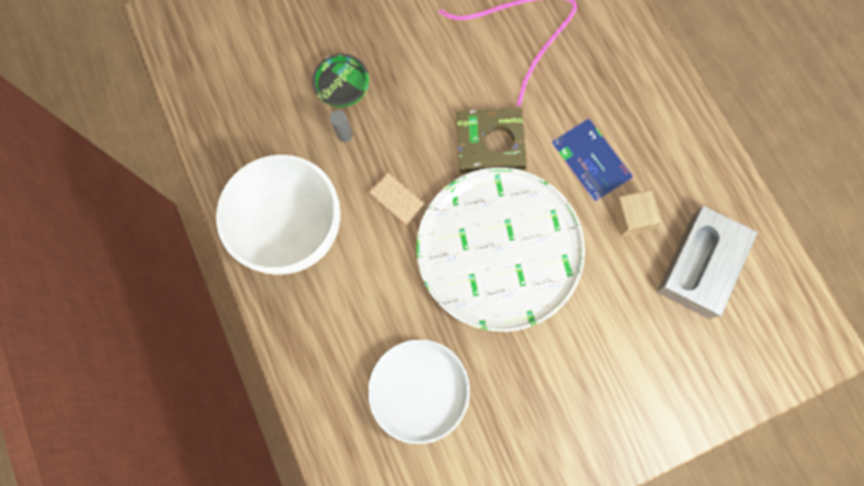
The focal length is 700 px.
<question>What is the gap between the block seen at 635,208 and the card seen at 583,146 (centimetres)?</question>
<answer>1.4</answer>
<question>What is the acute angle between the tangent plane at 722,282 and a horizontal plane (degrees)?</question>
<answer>0</answer>
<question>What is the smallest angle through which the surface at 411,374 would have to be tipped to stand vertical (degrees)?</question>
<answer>90</answer>
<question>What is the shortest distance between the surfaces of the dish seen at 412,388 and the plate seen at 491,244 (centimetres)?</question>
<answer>3.3</answer>
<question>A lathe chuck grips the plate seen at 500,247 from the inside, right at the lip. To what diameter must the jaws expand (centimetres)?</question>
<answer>17.6</answer>
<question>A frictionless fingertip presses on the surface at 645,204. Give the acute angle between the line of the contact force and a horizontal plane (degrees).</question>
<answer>90</answer>
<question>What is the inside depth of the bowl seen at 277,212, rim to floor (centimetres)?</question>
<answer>5.1</answer>
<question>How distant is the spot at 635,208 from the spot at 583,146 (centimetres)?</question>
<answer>10.2</answer>
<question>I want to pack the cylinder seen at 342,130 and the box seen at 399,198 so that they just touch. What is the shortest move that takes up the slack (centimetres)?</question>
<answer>6.2</answer>
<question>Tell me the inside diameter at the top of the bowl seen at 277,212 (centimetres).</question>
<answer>11.7</answer>
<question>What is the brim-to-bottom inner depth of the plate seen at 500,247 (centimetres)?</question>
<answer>1.2</answer>
